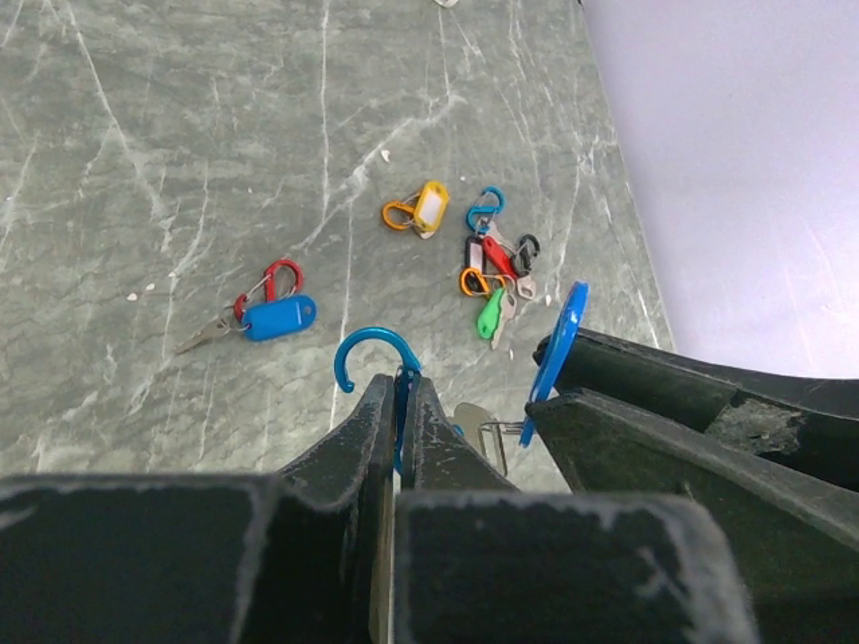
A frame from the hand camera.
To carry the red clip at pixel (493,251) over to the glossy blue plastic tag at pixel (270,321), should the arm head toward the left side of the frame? yes
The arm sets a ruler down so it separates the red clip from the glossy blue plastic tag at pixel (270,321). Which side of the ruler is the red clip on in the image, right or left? right
